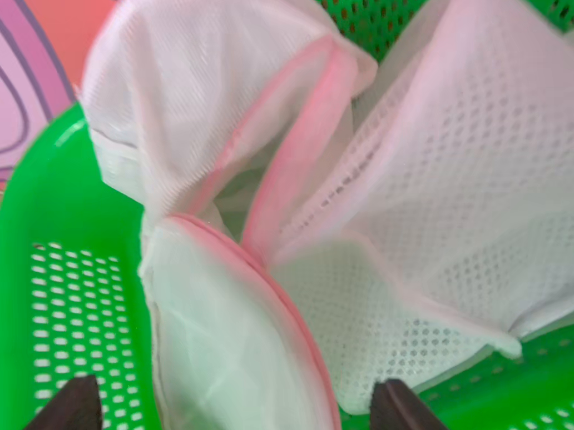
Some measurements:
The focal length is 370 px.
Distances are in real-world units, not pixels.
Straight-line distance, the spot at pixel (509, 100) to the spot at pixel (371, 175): 47 millimeters.
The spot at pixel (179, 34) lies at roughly 192 millimeters from the camera.
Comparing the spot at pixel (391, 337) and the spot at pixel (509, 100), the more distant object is the spot at pixel (391, 337).
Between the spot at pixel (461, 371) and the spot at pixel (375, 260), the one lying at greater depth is the spot at pixel (461, 371).
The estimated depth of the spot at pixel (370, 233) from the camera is 138 millimeters.
